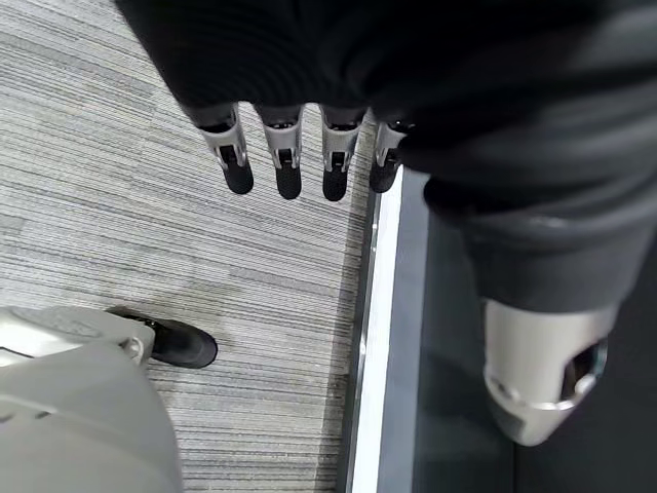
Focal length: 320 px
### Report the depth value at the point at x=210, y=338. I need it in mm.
590

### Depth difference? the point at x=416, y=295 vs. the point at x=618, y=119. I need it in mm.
560

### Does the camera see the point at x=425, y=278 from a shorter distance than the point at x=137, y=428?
No.

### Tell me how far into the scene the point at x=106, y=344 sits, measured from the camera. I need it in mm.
239

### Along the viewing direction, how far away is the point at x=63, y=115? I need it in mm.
560

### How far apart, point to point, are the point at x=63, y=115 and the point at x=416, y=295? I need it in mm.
703

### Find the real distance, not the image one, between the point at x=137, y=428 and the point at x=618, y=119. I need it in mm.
173

